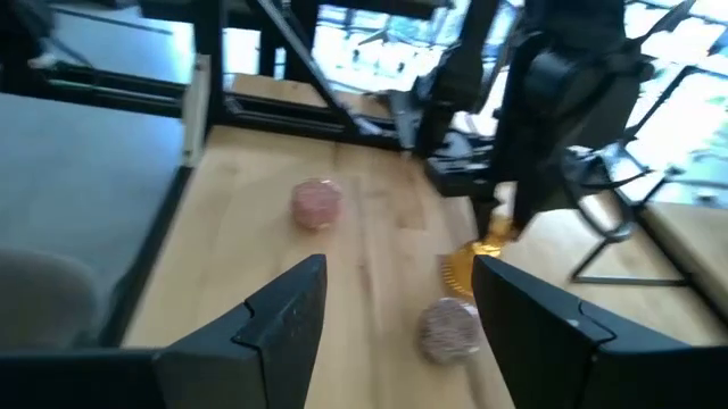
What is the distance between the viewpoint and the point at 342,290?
40.6 cm

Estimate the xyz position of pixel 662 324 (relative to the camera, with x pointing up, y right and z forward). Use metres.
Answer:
(-0.158, 0.384, 0.481)

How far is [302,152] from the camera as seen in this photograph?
0.57m

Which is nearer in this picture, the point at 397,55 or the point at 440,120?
the point at 440,120

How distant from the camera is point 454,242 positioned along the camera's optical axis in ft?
1.65

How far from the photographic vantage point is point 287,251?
0.43 m

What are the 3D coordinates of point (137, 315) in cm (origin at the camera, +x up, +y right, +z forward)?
(-10.1, -21.4, 33.3)

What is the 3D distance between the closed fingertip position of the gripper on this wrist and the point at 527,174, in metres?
0.25

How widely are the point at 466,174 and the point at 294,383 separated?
0.32m

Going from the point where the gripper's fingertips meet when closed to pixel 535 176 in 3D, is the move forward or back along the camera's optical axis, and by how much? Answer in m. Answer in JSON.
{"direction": "forward", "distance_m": 0.209}

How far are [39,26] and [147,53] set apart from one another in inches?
85.34

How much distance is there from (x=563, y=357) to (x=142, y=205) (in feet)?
1.53

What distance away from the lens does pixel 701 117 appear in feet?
11.54

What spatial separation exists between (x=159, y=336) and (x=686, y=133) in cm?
435.6

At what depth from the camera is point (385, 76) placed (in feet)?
9.40

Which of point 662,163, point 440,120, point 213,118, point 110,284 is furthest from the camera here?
point 662,163

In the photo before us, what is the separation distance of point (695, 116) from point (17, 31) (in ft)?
15.56

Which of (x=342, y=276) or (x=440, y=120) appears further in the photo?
(x=440, y=120)

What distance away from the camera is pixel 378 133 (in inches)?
24.09

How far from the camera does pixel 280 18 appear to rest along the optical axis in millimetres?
486

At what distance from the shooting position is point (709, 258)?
0.36m

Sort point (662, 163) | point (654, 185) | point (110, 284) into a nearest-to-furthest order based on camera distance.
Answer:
point (110, 284) < point (654, 185) < point (662, 163)

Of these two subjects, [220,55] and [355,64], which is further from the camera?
[355,64]

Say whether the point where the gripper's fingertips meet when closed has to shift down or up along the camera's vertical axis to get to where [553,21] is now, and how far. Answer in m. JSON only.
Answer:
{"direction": "up", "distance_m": 0.158}

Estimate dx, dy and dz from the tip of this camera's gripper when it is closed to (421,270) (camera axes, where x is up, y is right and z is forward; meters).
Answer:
(-0.063, 0.051, 0.344)

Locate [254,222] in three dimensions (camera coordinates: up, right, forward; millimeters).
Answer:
(-21, -142, 446)

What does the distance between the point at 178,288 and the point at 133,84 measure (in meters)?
0.38
